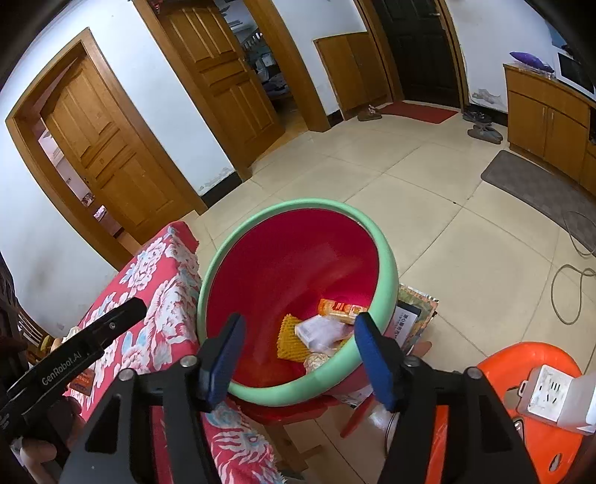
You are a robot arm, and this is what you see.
Q: Tell me: the point at [391, 397] or the point at [364, 346], which is nearer the camera?
A: the point at [391, 397]
Q: How far is the point at [176, 217] from where the picture was taken?
A: 1.87 metres
Q: At what distance from the camera does the point at [155, 266] appear?
A: 0.33 metres
Q: How far is the point at [187, 110] from where the picture was taken?
A: 1.24 metres
